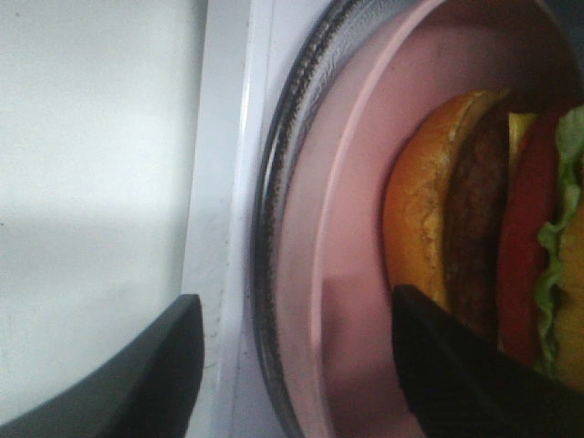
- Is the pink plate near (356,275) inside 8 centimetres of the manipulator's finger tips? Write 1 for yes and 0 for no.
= 1
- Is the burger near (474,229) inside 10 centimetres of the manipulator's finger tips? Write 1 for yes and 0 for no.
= 1
